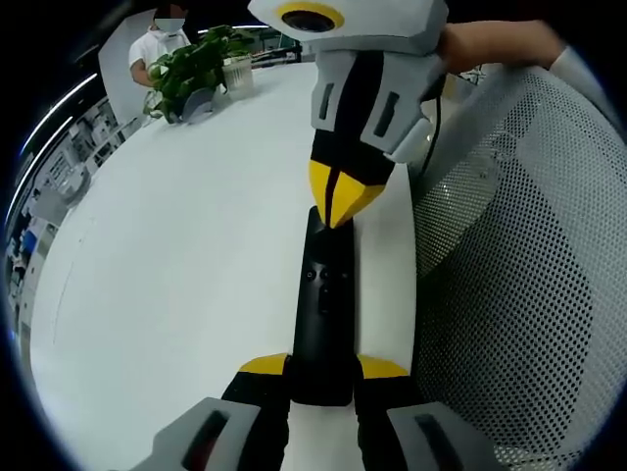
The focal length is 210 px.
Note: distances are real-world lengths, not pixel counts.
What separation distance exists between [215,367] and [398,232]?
18.7cm

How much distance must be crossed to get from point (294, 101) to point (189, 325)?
18.25 inches

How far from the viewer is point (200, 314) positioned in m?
0.141

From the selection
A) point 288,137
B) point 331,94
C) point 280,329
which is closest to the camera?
point 331,94

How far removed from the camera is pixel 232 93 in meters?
0.435

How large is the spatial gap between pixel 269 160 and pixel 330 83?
0.154 metres

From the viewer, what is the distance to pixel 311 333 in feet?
0.414

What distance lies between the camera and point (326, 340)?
0.122 meters

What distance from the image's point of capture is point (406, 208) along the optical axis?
190mm

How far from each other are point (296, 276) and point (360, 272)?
0.161ft

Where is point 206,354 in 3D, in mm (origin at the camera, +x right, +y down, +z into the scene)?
(-90, 78, 124)

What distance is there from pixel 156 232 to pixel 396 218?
0.882 feet

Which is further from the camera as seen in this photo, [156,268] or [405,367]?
[156,268]

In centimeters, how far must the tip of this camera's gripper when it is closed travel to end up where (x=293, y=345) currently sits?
2.3

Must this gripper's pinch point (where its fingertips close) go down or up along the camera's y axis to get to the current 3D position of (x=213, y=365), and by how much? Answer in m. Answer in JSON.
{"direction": "down", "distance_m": 0.034}

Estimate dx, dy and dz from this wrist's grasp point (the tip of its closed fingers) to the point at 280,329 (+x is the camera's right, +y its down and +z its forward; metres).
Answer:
(-0.028, 0.005, 0.013)

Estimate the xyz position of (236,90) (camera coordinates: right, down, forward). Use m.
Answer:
(-0.259, -0.472, 0.432)

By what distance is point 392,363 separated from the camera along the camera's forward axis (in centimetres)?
9.0

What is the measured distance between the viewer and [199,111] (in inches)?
14.61

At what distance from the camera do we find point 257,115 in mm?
338

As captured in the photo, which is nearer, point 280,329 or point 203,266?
point 280,329

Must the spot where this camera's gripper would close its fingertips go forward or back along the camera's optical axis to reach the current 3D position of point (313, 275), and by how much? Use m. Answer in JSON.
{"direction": "forward", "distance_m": 0.023}

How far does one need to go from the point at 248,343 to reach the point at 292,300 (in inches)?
1.83

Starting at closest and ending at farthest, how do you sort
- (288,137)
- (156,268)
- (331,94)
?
(331,94), (156,268), (288,137)

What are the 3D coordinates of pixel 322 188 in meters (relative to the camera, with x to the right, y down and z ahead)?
(-0.001, -0.044, 0.141)

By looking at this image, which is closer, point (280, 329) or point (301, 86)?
point (280, 329)

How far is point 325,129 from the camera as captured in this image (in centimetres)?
12.2
